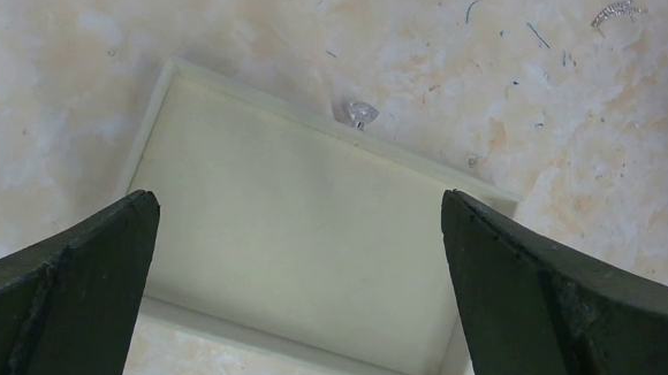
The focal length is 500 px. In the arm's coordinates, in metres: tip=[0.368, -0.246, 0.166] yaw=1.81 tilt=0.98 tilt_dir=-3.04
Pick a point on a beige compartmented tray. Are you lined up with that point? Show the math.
Beige compartmented tray: at (301, 267)
Spot straight below the gripper: (247, 196)
Offset right in the picture ≈ 0.033 m
Offset up in the picture ≈ -0.043 m
Picture right, in the arm's axes = (cos(yaw), sin(yaw)) = (cos(1.81), sin(1.81)) = (-0.237, 0.972)
Picture up, in the arm's axes = (-sin(yaw), cos(yaw)) = (-0.972, -0.237)
Move = offset right × picture right + offset up × picture up = 0.033 × (-0.237, 0.972) + (-0.043) × (-0.972, -0.237) = (0.034, 0.042) m
New position = tip + move = (0.368, -0.246) + (0.034, 0.042) = (0.402, -0.204) m
Distance to move = √(0.034² + 0.042²) = 0.054 m
Lined up (within 0.02 m)? 0.054 ≥ 0.02, so no
